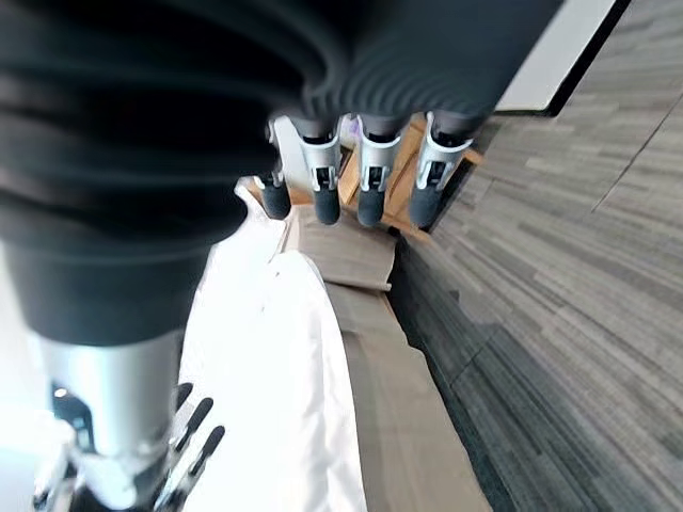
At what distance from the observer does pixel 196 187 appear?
0.207 feet

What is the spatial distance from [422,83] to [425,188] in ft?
0.245

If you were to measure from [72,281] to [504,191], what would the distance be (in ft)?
4.089

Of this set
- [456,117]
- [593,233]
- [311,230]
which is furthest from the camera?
[311,230]

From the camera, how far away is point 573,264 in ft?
2.613

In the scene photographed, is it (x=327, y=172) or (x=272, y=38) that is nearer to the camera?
(x=272, y=38)

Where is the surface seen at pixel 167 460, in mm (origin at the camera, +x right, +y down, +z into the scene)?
(-55, 65, 118)

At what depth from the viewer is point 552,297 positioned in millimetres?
817

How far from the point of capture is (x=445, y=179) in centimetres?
13.9

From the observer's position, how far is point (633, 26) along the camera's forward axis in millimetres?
849

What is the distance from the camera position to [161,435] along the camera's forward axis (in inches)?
3.79

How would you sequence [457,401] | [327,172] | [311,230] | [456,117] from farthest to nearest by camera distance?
[311,230] > [457,401] > [327,172] > [456,117]

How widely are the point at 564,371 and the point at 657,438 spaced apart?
0.196 meters

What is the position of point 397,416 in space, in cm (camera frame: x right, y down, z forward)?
(11.6, 22.9, 54.0)

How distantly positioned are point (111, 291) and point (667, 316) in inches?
33.38

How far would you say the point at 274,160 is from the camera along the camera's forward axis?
2.86 inches

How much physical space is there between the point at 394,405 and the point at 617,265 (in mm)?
573

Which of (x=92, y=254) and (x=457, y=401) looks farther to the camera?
(x=457, y=401)

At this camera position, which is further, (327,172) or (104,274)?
(327,172)

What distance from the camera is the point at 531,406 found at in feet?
2.516

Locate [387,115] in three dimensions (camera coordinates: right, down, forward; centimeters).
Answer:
(1.5, -3.8, 8.1)

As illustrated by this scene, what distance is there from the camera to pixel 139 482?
0.113 meters

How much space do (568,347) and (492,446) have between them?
297mm
